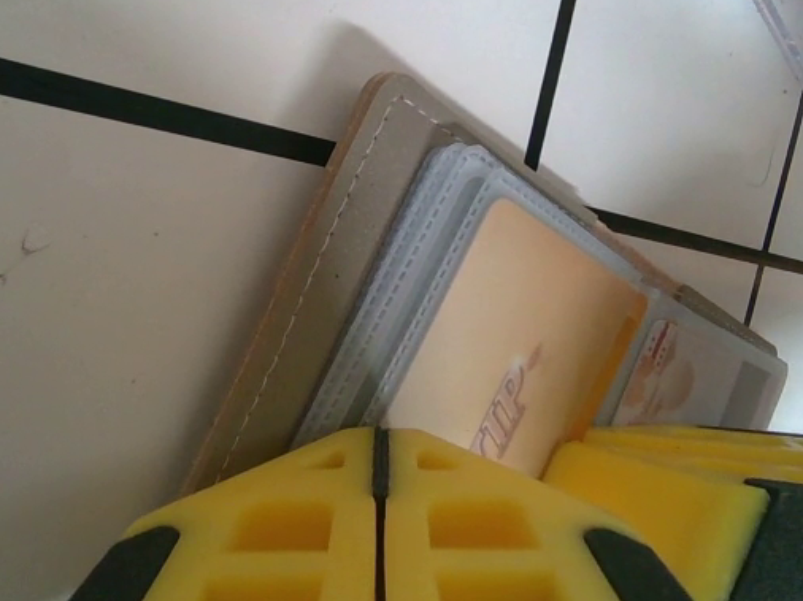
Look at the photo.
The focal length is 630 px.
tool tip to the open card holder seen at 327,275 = 1 inch
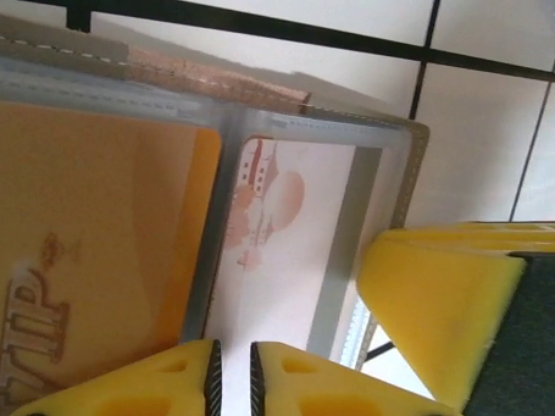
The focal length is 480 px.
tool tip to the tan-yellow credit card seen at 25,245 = 2 inches
